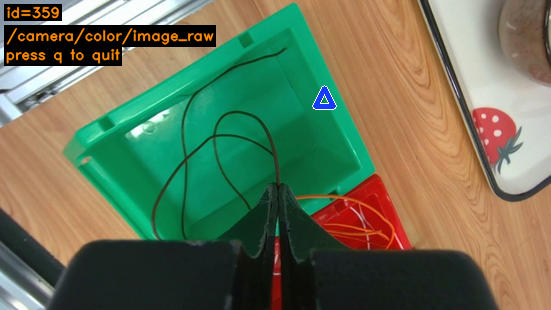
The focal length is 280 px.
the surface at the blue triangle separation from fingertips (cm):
7
